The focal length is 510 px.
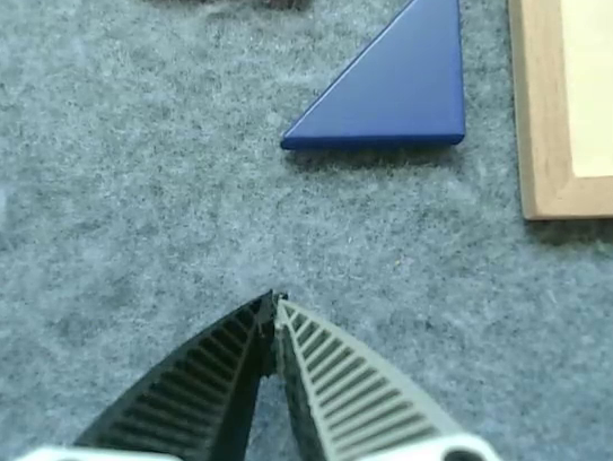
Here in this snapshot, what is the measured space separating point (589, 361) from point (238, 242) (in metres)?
0.095

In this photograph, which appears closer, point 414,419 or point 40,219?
point 414,419

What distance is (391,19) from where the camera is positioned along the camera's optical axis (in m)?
0.141

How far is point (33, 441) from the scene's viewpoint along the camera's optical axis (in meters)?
0.134

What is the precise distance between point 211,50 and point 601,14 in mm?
103

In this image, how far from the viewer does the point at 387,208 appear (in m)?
0.136

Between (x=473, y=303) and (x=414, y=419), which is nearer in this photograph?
(x=414, y=419)

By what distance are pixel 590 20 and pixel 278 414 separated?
12.8 centimetres

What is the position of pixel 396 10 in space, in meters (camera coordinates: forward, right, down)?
(0.141, 0.025, -0.061)

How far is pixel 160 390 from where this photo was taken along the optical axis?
95 mm

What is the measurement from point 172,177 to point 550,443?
0.120 m

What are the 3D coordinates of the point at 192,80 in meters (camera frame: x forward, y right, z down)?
(0.143, -0.032, -0.042)

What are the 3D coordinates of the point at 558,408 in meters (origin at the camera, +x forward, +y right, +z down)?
(0.128, 0.063, 0.045)

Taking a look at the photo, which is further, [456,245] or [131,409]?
[456,245]

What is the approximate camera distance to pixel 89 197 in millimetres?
141

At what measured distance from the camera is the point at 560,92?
12.7cm

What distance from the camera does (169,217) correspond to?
0.139 m

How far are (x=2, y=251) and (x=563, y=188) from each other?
14.8 cm

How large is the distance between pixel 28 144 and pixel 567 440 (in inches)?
6.41

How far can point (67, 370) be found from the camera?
0.136 meters

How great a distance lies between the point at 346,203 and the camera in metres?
0.136
